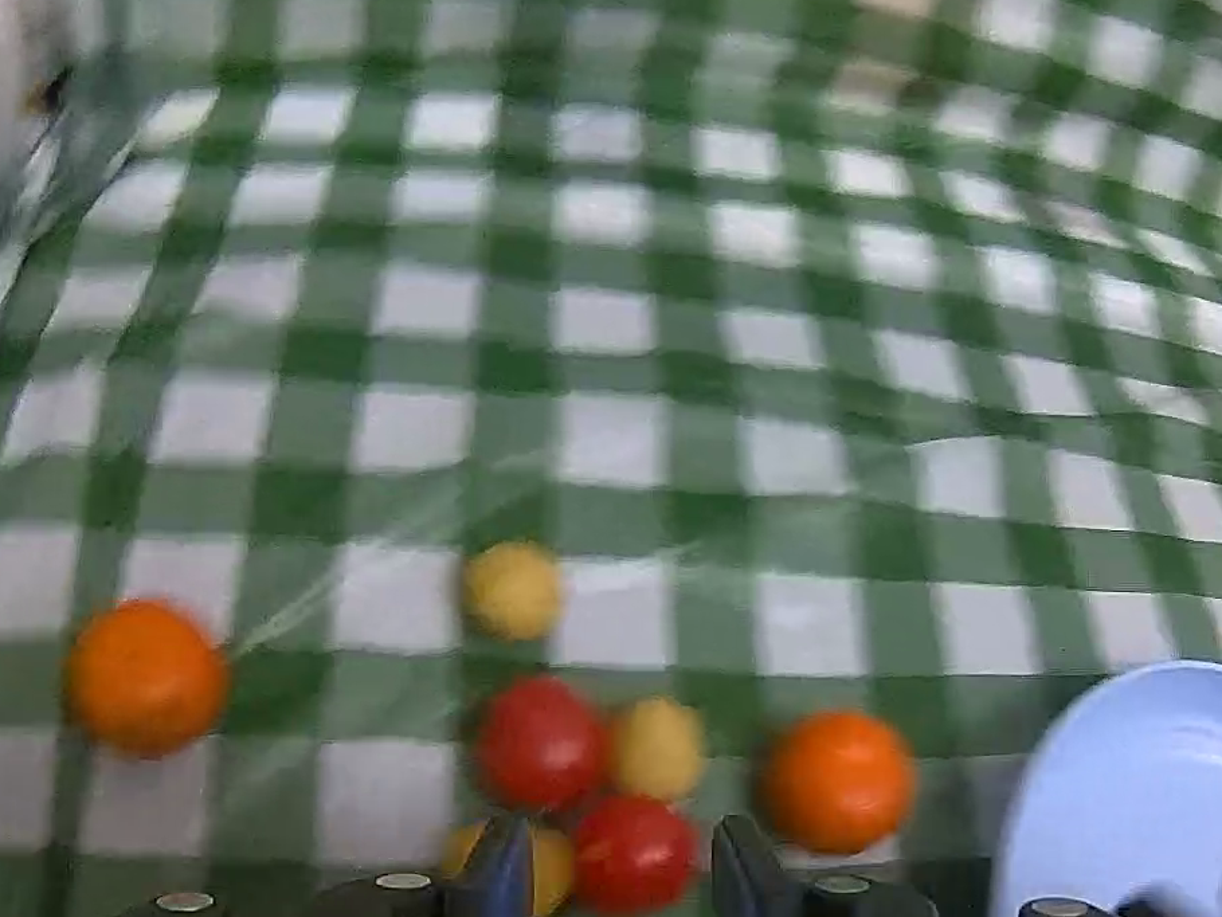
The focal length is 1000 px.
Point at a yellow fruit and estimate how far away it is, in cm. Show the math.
Position in the image: (660, 733)
Edges: (656, 697), (656, 799)
Size in the image = 799 - 697 = 102 px
True size ≈ 2.5 cm
Distance = focal length × true size / size in the image = 1000 × 2.5 / 102 = 24.5 cm
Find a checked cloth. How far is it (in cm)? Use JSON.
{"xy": [995, 206], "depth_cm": 42.0}
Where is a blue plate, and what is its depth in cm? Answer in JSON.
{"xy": [1175, 769], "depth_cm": 28.3}
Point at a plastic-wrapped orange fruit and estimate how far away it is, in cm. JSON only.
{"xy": [145, 673], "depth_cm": 20.7}
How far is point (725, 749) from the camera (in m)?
0.268
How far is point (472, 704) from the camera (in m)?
0.253
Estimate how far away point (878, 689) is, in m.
0.289
